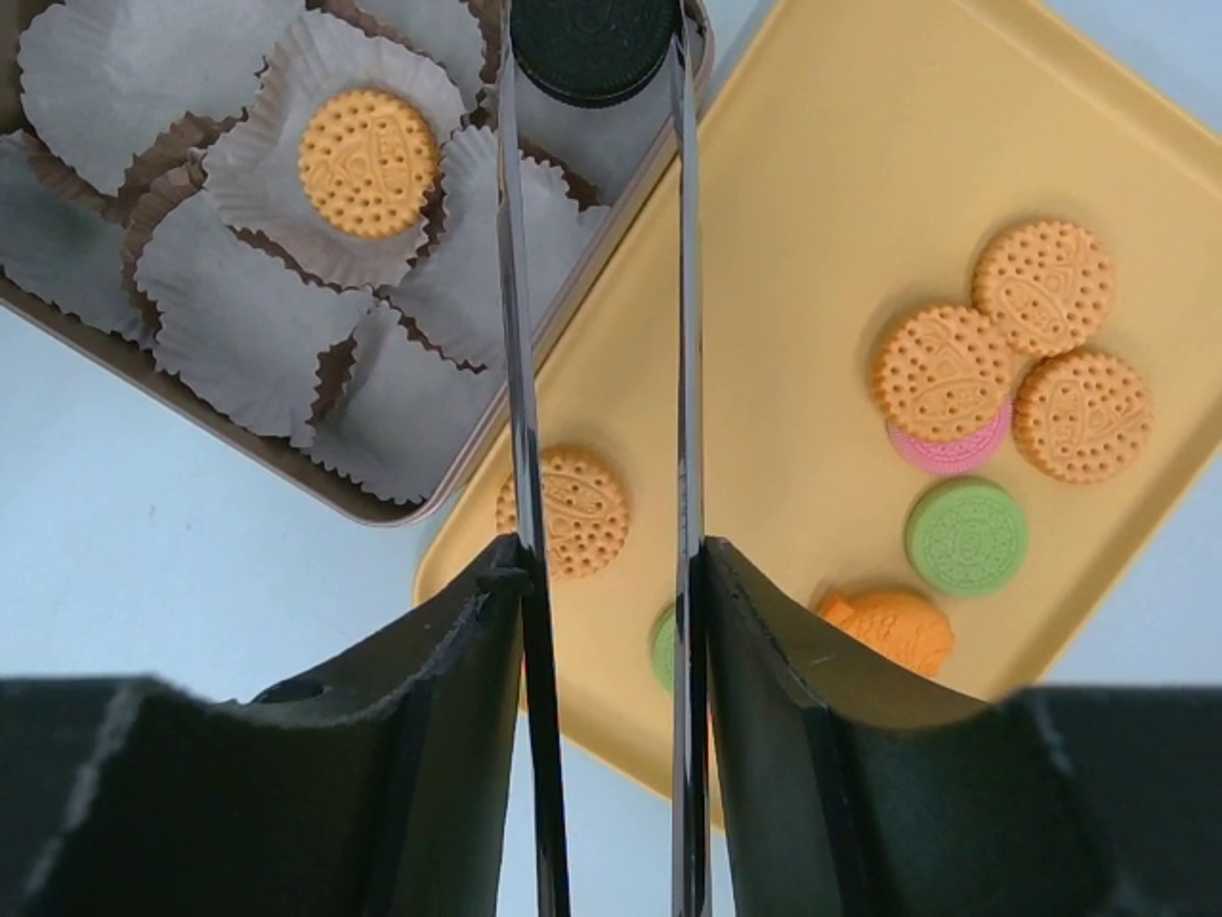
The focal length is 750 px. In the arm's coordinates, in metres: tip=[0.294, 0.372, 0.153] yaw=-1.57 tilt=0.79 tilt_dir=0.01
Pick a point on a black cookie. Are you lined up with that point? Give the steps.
Black cookie: pixel (592, 52)
Spot straight below the gripper: (623, 476)
Error right in the image ≈ -0.006 m
Error up in the image ≈ 0.118 m
Image right, in the arm's axes = (cos(yaw), sin(yaw)) = (cos(-1.57), sin(-1.57)) = (0.001, -1.000)
Image up, in the arm's axes = (-sin(yaw), cos(yaw)) = (1.000, 0.001)
Move = error right · image right + error up · image up = -0.006 · (0.001, -1.000) + 0.118 · (1.000, 0.001) = (0.118, 0.006) m
New position = tip + move = (0.294, 0.372) + (0.118, 0.006) = (0.412, 0.378) m
Length of the move = √(0.118² + 0.006²) = 0.118 m
Lined up (within 0.02 m)? 0.118 ≥ 0.02, so no
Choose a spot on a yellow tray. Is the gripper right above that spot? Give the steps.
Yellow tray: pixel (881, 132)
Spot straight below the gripper: (623, 476)
Error right in the image ≈ 0.092 m
Error up in the image ≈ 0.121 m
Image right, in the arm's axes = (cos(yaw), sin(yaw)) = (cos(-1.57), sin(-1.57)) = (0.001, -1.000)
Image up, in the arm's axes = (-sin(yaw), cos(yaw)) = (1.000, 0.001)
Move = error right · image right + error up · image up = 0.092 · (0.001, -1.000) + 0.121 · (1.000, 0.001) = (0.121, -0.092) m
New position = tip + move = (0.294, 0.372) + (0.121, -0.092) = (0.415, 0.280) m
Length of the move = √(0.121² + (-0.092)²) = 0.152 m
Lined up (within 0.02 m)? 0.152 ≥ 0.02, so no
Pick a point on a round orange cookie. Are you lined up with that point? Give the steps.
Round orange cookie: pixel (944, 363)
Spot straight below the gripper: (623, 476)
Error right in the image ≈ 0.111 m
Error up in the image ≈ 0.040 m
Image right, in the arm's axes = (cos(yaw), sin(yaw)) = (cos(-1.57), sin(-1.57)) = (0.001, -1.000)
Image up, in the arm's axes = (-sin(yaw), cos(yaw)) = (1.000, 0.001)
Move = error right · image right + error up · image up = 0.111 · (0.001, -1.000) + 0.040 · (1.000, 0.001) = (0.040, -0.111) m
New position = tip + move = (0.294, 0.372) + (0.040, -0.111) = (0.334, 0.261) m
Length of the move = √(0.040² + (-0.111)²) = 0.118 m
Lined up (within 0.02 m)? 0.118 ≥ 0.02, so no
